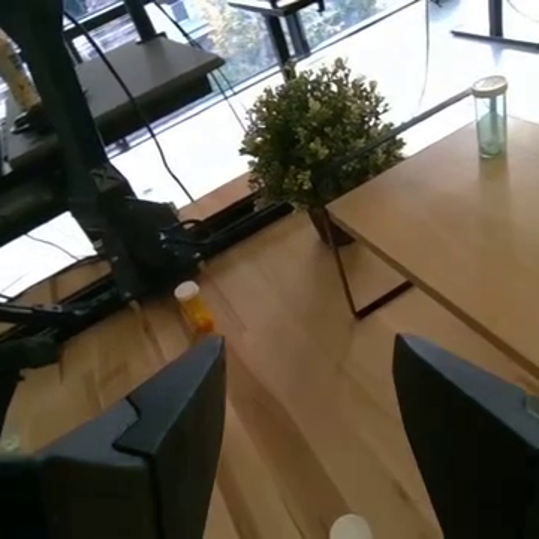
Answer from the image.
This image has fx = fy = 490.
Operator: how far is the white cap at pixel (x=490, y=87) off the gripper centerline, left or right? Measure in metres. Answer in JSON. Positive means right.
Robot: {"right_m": 0.161}
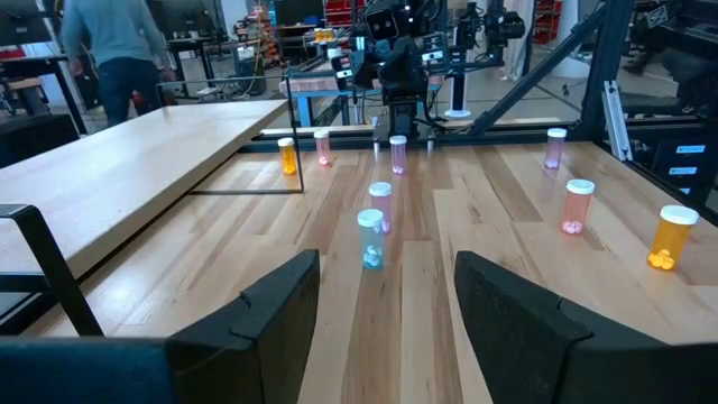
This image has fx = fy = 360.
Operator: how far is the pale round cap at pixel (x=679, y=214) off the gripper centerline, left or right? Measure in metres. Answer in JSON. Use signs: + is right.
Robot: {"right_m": 0.286}
